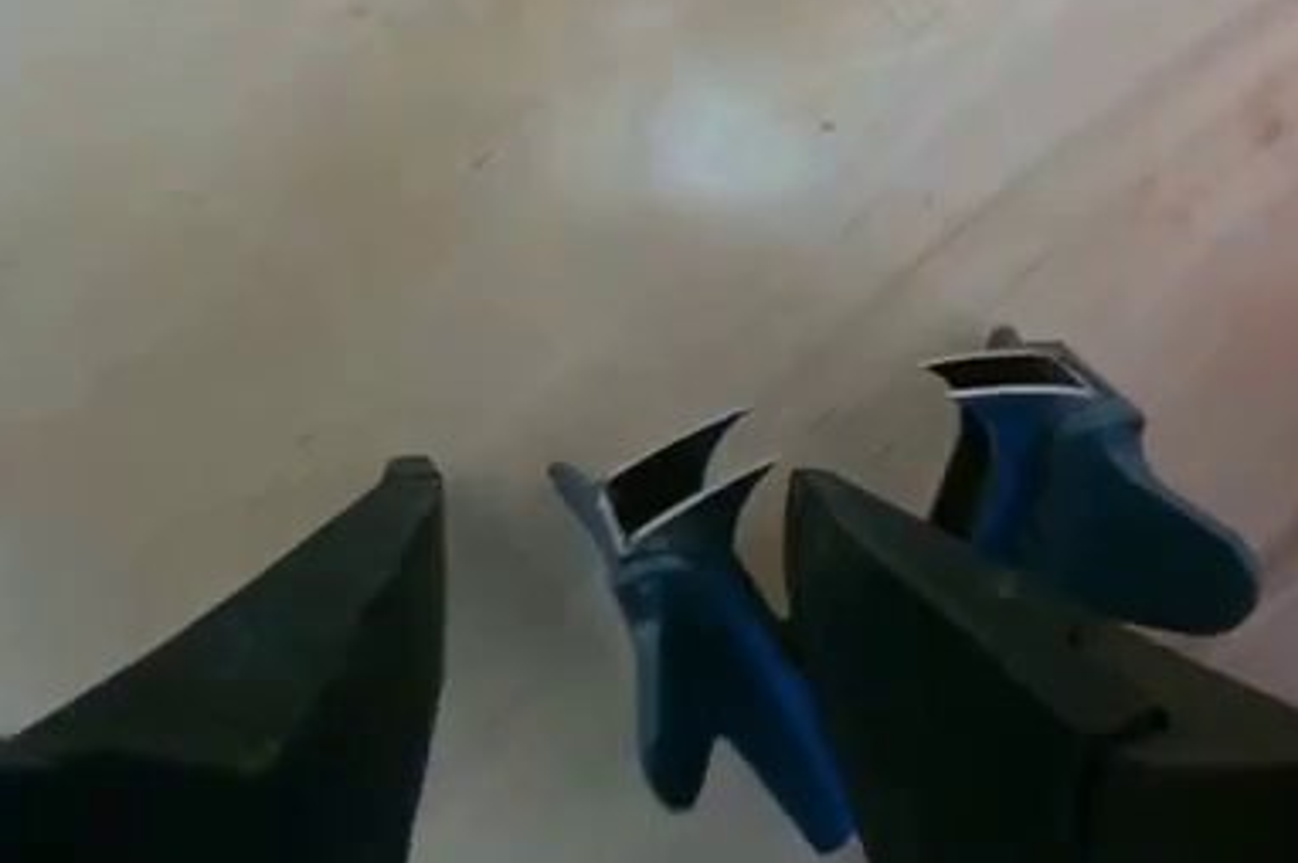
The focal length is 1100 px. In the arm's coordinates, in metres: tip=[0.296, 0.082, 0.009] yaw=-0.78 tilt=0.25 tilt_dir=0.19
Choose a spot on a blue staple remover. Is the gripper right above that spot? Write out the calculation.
Blue staple remover: at (715, 637)
Spot straight below the gripper: (579, 461)
Gap right in the picture ≈ 0.008 m
Gap up in the picture ≈ -0.011 m
Picture right, in the arm's axes = (cos(yaw), sin(yaw)) = (cos(-0.78), sin(-0.78)) = (0.711, -0.703)
Picture up, in the arm's axes = (-sin(yaw), cos(yaw)) = (0.703, 0.711)
Move = gap right * picture right + gap up * picture up = 0.008 * (0.711, -0.703) + (-0.011) * (0.703, 0.711) = (-0.002, -0.013) m
Goal = tip + move = (0.296, 0.082) + (-0.002, -0.013) = (0.294, 0.069) m
Distance to move = sqrt((-0.002)^2 + (-0.013)^2) = 0.013 m
Lined up (within 0.02 m)? 0.013 < 0.02, so yes
